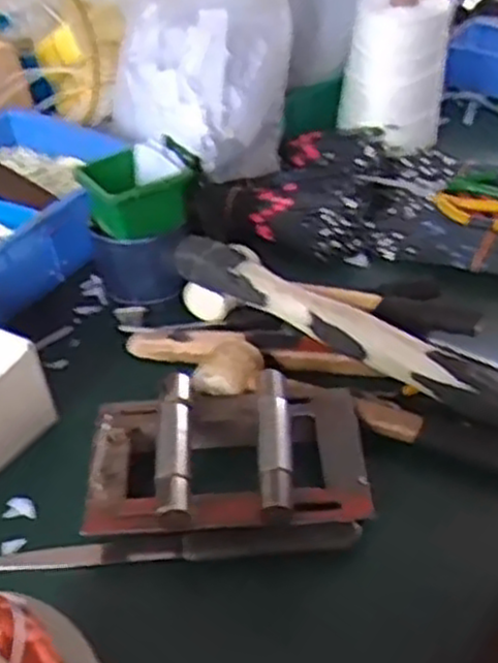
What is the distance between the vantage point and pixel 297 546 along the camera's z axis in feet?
1.708

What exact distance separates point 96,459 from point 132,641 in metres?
0.163

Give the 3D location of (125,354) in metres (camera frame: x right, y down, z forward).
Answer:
(-0.113, 0.024, 0.717)

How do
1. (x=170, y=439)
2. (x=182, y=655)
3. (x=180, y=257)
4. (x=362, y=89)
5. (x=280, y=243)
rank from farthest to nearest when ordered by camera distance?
(x=362, y=89)
(x=280, y=243)
(x=180, y=257)
(x=182, y=655)
(x=170, y=439)

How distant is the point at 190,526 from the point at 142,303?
1.044ft

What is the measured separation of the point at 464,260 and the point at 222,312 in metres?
0.236

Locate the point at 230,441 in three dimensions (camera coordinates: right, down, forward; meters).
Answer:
(-0.014, 0.087, 0.603)

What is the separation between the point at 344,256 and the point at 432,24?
0.294m

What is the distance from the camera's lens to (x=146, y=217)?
2.413 ft

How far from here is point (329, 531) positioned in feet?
1.698

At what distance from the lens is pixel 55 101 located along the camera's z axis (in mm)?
1055

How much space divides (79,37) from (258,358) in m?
0.547

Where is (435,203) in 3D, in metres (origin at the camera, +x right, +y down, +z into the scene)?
(0.187, -0.123, 0.825)

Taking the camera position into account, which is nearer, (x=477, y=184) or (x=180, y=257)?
(x=180, y=257)

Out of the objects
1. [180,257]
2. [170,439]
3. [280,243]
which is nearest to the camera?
[170,439]

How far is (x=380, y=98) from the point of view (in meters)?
0.949

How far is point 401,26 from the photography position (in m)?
0.911

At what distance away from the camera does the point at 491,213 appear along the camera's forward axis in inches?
31.15

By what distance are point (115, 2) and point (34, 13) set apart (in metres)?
0.099

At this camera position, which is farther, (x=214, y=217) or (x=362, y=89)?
(x=362, y=89)

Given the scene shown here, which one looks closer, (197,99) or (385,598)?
(385,598)

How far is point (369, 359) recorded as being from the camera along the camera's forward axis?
642 millimetres

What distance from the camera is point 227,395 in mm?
621
